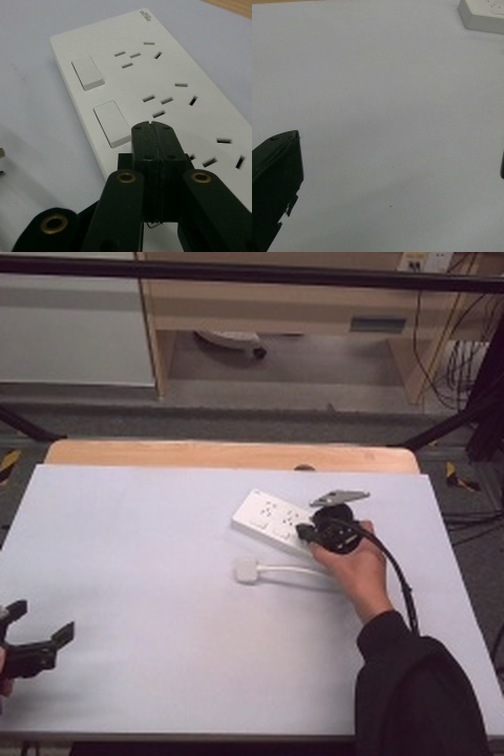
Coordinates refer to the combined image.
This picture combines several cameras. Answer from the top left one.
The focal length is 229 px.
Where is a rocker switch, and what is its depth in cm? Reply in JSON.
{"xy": [111, 124], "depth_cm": 12.9}
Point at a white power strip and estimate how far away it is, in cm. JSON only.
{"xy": [161, 90], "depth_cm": 14.1}
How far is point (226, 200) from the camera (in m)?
0.061
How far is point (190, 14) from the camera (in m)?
0.219
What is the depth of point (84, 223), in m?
0.063
